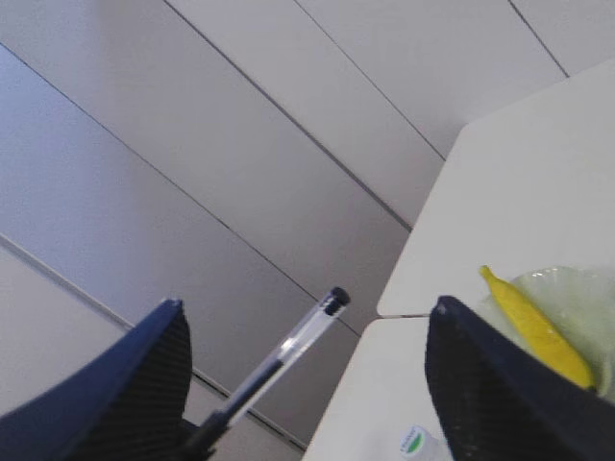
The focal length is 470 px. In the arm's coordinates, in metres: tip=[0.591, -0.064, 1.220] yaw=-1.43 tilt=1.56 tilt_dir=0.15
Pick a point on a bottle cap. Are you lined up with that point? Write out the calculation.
Bottle cap: at (412, 444)
Going straight down, the gripper lands: below the picture
Gap right in the picture ≈ -0.144 m
Gap up in the picture ≈ 0.207 m
Picture right, in the arm's axes = (cos(yaw), sin(yaw)) = (cos(-1.43), sin(-1.43)) = (0.140, -0.990)
Picture up, in the arm's axes = (-sin(yaw), cos(yaw)) = (0.990, 0.140)
Move = gap right × picture right + gap up × picture up = -0.144 × (0.140, -0.990) + 0.207 × (0.990, 0.140) = (0.185, 0.172) m
New position = tip + move = (0.591, -0.064) + (0.185, 0.172) = (0.776, 0.108) m
Distance to move = √(0.185² + 0.172²) = 0.253 m
Lined up (within 0.02 m)? 0.253 ≥ 0.02, so no
